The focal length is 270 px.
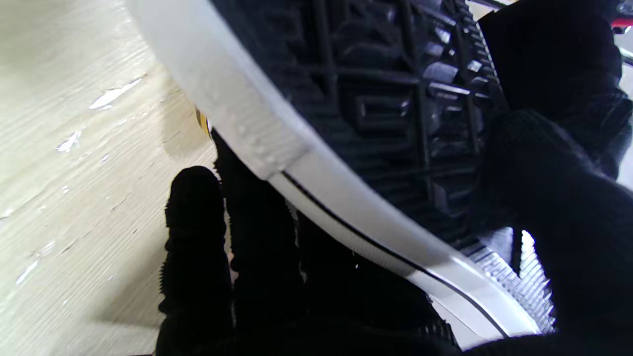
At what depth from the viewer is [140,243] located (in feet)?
0.82

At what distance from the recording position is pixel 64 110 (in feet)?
0.47

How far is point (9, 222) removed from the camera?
0.468 ft

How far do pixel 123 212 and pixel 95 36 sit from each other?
134 mm

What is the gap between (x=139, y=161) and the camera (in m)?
0.21

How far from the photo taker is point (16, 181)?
0.14 m

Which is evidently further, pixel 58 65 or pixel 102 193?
pixel 102 193

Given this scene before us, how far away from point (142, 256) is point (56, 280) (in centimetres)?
7.8

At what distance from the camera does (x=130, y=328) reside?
0.978ft

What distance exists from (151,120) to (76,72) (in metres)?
0.06

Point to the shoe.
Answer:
(376, 124)

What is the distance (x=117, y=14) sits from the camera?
14.7 cm

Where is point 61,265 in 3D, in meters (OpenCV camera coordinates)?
(-0.181, 0.062, 0.184)

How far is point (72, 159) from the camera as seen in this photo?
16.0cm

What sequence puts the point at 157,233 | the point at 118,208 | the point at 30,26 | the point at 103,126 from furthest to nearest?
1. the point at 157,233
2. the point at 118,208
3. the point at 103,126
4. the point at 30,26

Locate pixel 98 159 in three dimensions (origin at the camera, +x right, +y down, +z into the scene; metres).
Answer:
(-0.148, -0.011, 0.176)

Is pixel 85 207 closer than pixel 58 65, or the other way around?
pixel 58 65

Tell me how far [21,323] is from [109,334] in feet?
0.37
